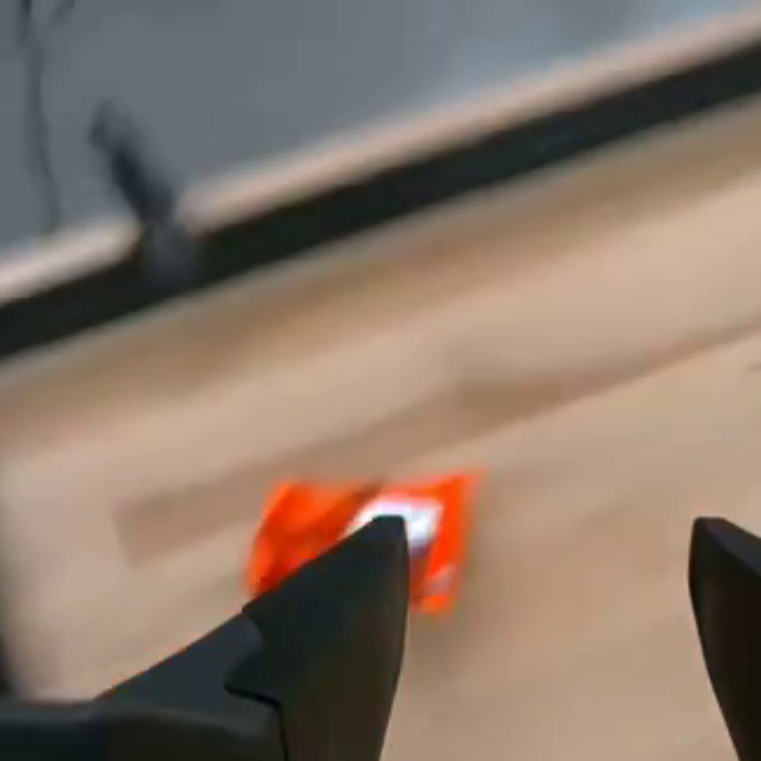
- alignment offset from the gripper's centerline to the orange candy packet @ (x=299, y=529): 7.9 centimetres to the left, then 7.3 centimetres down
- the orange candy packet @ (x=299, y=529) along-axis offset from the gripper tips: 14.7 centimetres
